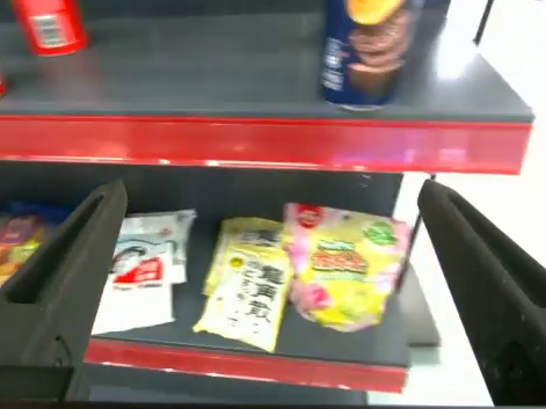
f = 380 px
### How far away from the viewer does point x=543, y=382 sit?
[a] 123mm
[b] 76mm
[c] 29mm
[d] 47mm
b

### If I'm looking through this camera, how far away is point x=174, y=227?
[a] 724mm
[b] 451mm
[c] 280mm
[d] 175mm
a

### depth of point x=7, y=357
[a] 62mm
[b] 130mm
a

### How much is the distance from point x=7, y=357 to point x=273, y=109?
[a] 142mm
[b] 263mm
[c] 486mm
b

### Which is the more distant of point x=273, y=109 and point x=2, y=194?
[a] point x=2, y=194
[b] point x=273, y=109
a

